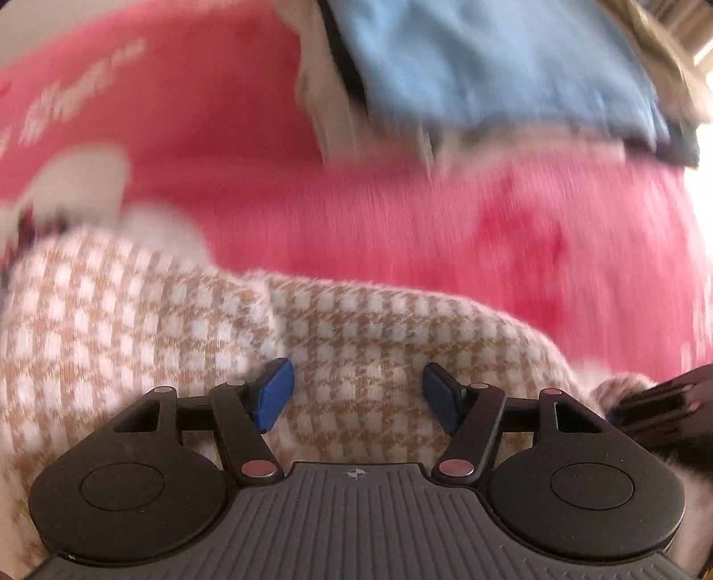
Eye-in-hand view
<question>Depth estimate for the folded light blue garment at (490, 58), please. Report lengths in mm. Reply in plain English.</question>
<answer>The range from the camera to the folded light blue garment at (490, 58) is 122 millimetres.</answer>
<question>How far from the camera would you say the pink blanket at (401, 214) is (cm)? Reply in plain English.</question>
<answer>Measured from the camera, the pink blanket at (401, 214) is 20 centimetres away.</answer>
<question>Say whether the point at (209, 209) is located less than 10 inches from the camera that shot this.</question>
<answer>Yep.</answer>
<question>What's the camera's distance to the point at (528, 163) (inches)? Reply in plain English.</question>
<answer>The distance from the camera to the point at (528, 163) is 9 inches.</answer>
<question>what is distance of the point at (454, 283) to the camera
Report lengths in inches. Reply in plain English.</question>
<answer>The point at (454, 283) appears at a camera distance of 8 inches.</answer>
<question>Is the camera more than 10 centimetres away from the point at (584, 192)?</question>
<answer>Yep.</answer>
